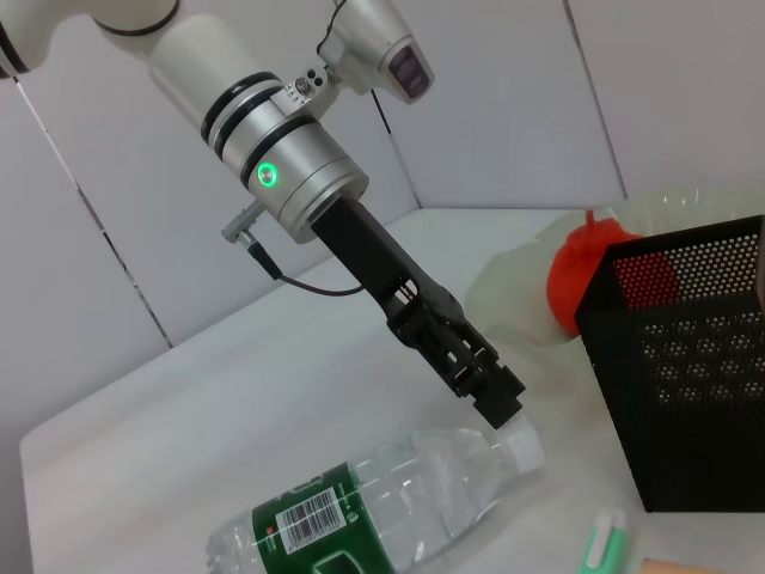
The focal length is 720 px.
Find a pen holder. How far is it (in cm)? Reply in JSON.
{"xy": [671, 319], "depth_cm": 29.1}
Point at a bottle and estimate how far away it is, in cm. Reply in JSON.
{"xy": [391, 507], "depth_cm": 36.8}
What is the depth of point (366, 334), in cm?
70.0
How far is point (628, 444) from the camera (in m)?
0.33
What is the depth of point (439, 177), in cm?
97.4
